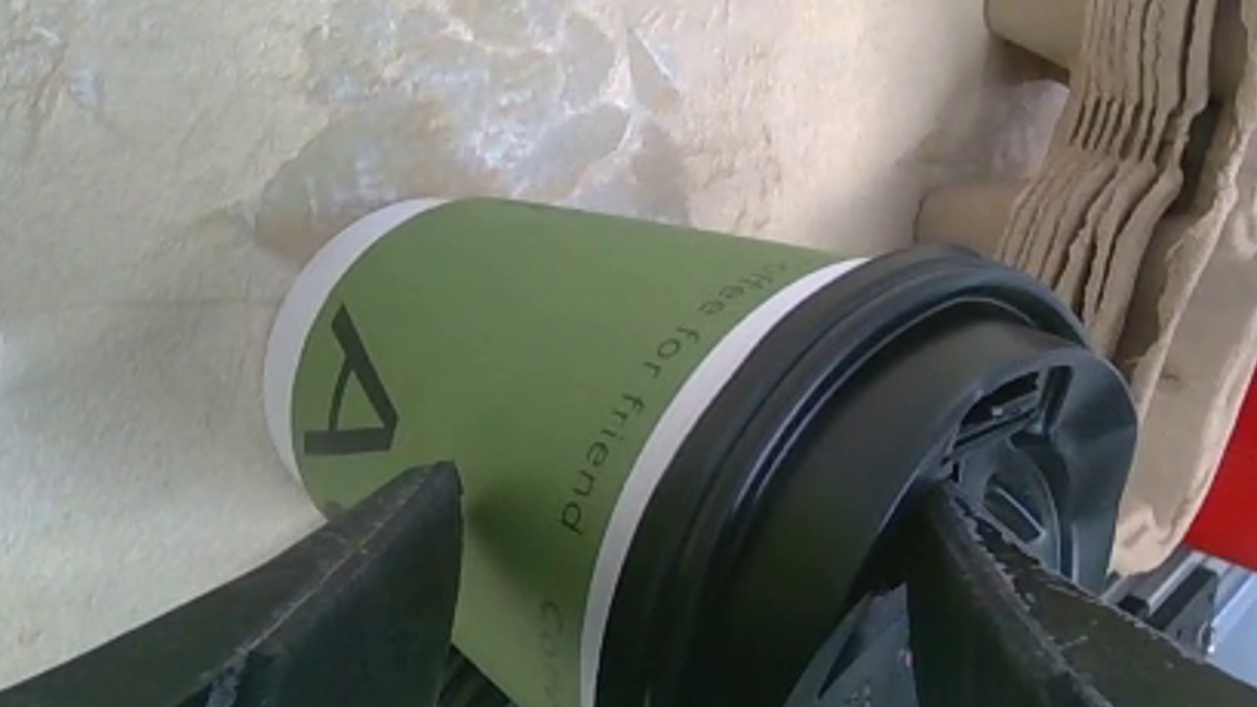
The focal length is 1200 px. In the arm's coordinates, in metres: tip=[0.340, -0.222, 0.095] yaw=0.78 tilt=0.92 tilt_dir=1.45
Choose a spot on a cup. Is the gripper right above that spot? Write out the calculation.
Cup: pixel (539, 394)
Spot straight below the gripper: (676, 493)
Gap right in the image ≈ -0.009 m
Gap up in the image ≈ 0.012 m
Image right, in the arm's axes = (cos(yaw), sin(yaw)) = (cos(0.78), sin(0.78)) = (0.711, 0.703)
Image up, in the arm's axes = (-sin(yaw), cos(yaw)) = (-0.703, 0.711)
Move = gap right × image right + gap up × image up = -0.009 × (0.711, 0.703) + 0.012 × (-0.703, 0.711) = (-0.015, 0.002) m
Goal = tip + move = (0.340, -0.222) + (-0.015, 0.002) = (0.325, -0.220) m
Distance to move = √((-0.015)² + 0.002²) = 0.015 m
Lined up (within 0.02 m)? 0.015 < 0.02, so yes
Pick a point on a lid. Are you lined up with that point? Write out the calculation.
Lid: pixel (815, 625)
Spot straight below the gripper: (676, 493)
Gap right in the image ≈ -0.011 m, ignoring height (the point only appears right of the landing spot because of the viewpoint)
Gap up in the image ≈ 0.001 m
Image right, in the arm's axes = (cos(yaw), sin(yaw)) = (cos(0.78), sin(0.78)) = (0.711, 0.703)
Image up, in the arm's axes = (-sin(yaw), cos(yaw)) = (-0.703, 0.711)
Move = gap right × image right + gap up × image up = -0.011 × (0.711, 0.703) + 0.001 × (-0.703, 0.711) = (-0.009, -0.007) m
Goal = tip + move = (0.340, -0.222) + (-0.009, -0.007) = (0.331, -0.229) m
Distance to move = √((-0.009)² + (-0.007)²) = 0.011 m
Lined up (within 0.02 m)? 0.011 < 0.02, so yes
